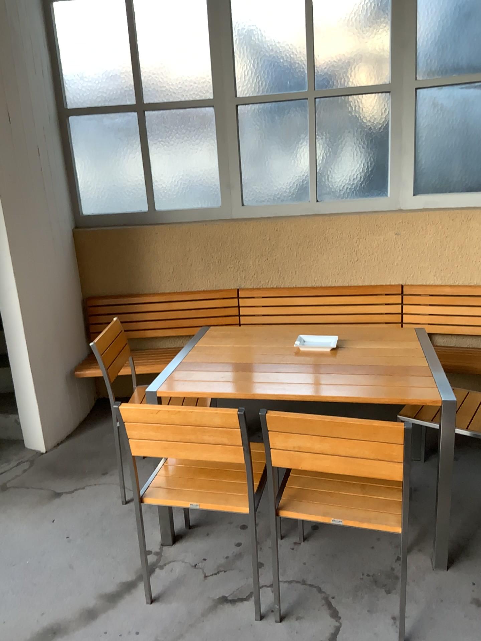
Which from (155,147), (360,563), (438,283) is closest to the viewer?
(360,563)

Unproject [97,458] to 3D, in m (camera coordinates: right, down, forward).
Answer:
(-0.83, 0.85, 3.13)

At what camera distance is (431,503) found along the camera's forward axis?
2293 millimetres

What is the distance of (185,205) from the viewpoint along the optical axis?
3773 mm

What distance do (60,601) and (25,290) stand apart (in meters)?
1.63

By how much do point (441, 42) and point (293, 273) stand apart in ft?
5.44

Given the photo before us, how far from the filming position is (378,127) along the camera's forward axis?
345 centimetres

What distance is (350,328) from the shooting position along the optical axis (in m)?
3.06

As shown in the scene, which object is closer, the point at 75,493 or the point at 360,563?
the point at 360,563

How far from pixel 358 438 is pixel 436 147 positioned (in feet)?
7.99

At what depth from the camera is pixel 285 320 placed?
11.8 ft

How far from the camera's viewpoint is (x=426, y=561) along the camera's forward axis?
7.08 feet

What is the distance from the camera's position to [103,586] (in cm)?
215

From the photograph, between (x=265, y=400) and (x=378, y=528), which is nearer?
(x=378, y=528)

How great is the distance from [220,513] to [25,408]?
1.40 meters

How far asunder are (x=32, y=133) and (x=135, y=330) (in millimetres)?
1409

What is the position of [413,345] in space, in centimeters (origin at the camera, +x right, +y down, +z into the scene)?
(81, 15, 249)

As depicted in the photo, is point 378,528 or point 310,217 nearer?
point 378,528

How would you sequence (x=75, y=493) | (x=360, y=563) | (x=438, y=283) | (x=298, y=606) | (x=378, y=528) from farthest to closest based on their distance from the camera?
(x=438, y=283) > (x=75, y=493) > (x=360, y=563) > (x=298, y=606) > (x=378, y=528)

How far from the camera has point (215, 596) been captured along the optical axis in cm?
206

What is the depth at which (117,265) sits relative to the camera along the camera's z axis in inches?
146

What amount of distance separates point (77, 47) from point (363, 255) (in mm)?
2312

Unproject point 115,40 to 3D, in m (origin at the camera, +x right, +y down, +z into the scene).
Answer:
(-0.81, -1.79, 3.50)
